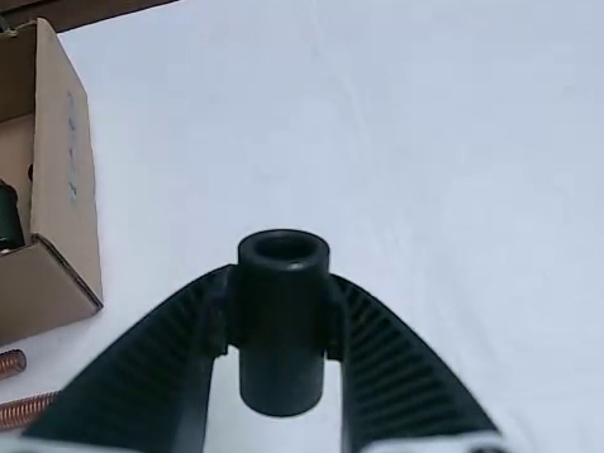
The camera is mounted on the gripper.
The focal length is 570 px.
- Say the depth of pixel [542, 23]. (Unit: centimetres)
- 28.0cm
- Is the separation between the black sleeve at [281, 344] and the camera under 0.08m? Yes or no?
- No
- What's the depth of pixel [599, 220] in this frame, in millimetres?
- 214mm
